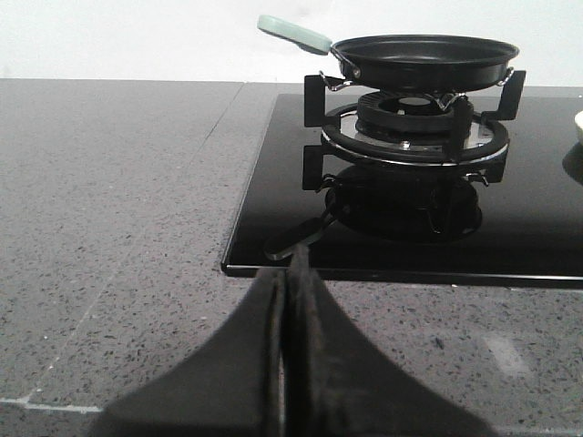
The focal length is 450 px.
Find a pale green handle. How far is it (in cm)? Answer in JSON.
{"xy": [314, 43], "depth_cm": 37.2}
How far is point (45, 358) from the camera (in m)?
0.19
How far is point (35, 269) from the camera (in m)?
0.25
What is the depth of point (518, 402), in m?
0.17
